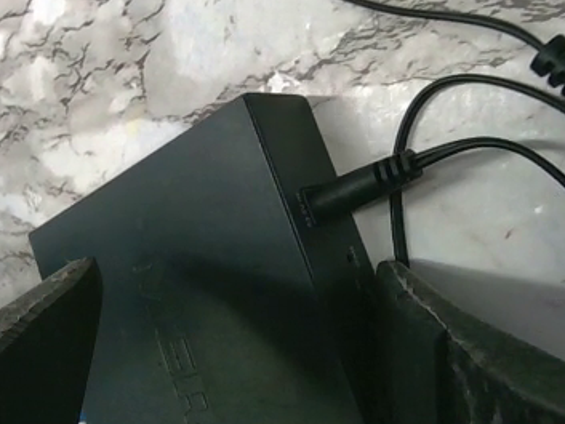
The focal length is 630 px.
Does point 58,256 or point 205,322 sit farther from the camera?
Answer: point 58,256
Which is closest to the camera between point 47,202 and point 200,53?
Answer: point 200,53
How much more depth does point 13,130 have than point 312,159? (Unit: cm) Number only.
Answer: 9
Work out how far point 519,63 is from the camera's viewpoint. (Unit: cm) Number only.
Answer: 13
